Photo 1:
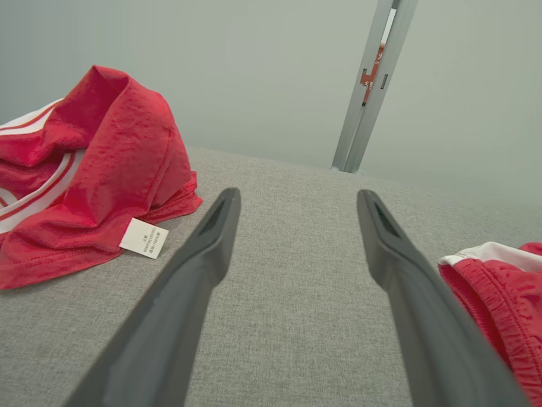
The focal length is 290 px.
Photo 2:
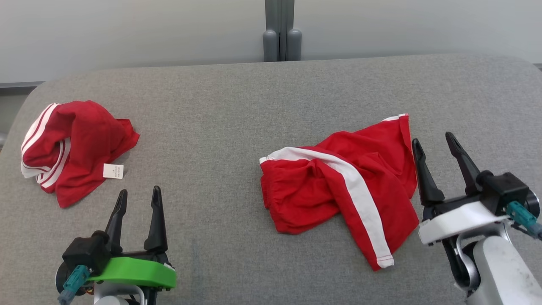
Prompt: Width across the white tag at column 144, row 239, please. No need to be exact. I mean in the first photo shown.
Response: Approx. 0.03 metres.

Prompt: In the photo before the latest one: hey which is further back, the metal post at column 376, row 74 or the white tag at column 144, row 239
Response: The metal post.

